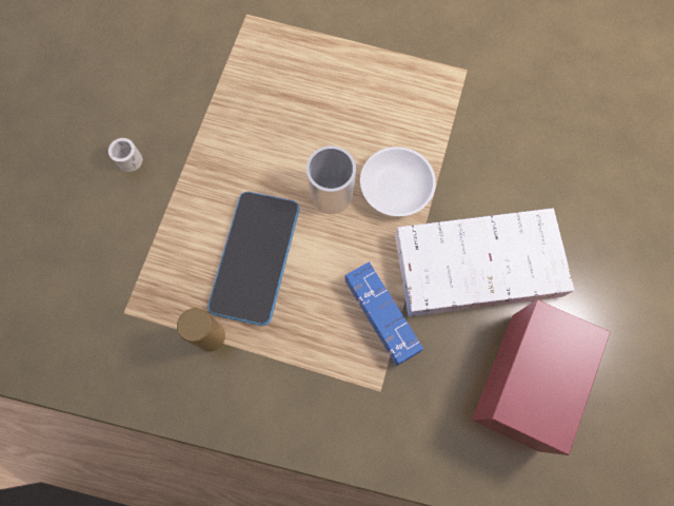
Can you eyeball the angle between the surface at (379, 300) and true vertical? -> 90°
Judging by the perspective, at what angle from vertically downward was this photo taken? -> 17°
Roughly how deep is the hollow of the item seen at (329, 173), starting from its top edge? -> 0.068 m
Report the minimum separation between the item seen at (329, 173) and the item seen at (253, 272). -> 0.017 m
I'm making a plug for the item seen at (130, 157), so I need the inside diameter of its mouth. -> 0.023 m
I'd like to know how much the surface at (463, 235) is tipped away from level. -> 0°
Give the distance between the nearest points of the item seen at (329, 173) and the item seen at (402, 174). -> 0.008 m
